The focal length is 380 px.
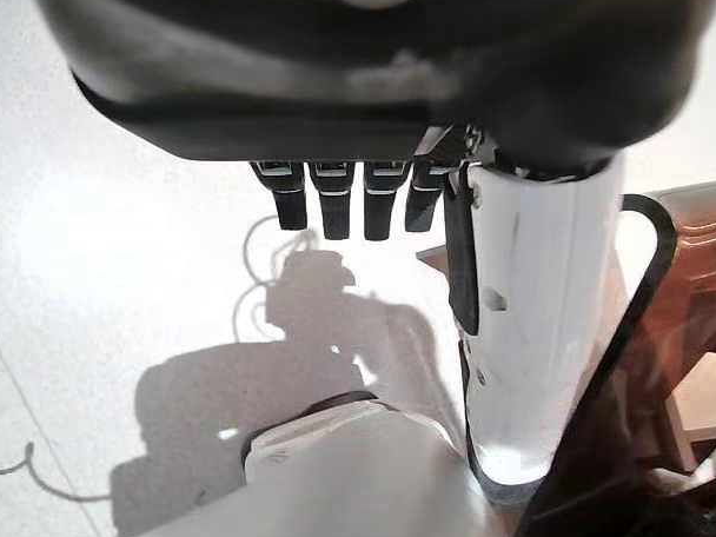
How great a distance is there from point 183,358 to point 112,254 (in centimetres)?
17.0

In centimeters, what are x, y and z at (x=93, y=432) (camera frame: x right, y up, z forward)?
(-32.8, -20.4, 48.0)

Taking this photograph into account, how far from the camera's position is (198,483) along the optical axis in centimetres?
48.5

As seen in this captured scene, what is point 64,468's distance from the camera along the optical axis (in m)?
0.470

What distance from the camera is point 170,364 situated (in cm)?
50.3

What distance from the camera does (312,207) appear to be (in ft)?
1.852

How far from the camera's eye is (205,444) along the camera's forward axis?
494 millimetres

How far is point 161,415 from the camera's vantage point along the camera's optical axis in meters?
0.492

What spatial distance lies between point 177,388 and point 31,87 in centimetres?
47.5

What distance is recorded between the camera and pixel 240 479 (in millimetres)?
493

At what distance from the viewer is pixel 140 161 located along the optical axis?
1.784 feet

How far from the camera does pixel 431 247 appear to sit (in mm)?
584

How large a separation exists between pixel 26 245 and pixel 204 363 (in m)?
0.281

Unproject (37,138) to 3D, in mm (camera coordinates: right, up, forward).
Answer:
(-446, 181, 530)

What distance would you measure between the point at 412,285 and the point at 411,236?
7.6cm

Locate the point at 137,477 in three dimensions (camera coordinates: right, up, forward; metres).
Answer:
(-0.273, -0.258, 0.478)

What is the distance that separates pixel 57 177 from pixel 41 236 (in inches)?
3.30

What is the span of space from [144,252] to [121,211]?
0.220 ft
